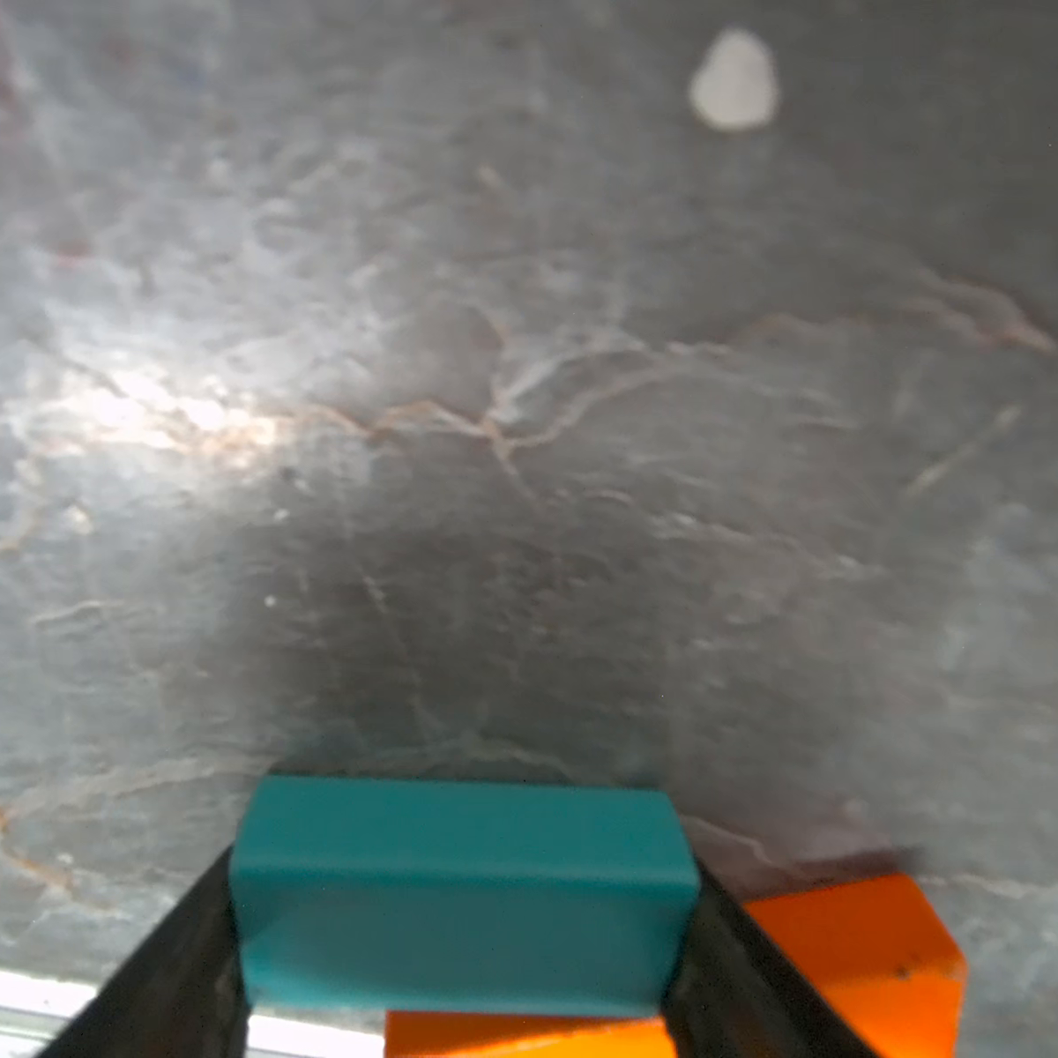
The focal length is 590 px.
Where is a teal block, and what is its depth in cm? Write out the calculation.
Position in the image: (481, 897)
Edges: (231, 889), (693, 905)
Apparent size = sqrt((693 - 231)^2 + (905 - 889)^2) = 462 px
Actual size ≈ 6.0 cm
Depth = focal length * actual size / apparent size = 590 * 6.0 / 462 = 7.7 cm
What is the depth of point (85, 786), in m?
0.09
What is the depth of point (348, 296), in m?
0.06
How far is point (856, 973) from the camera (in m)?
0.09
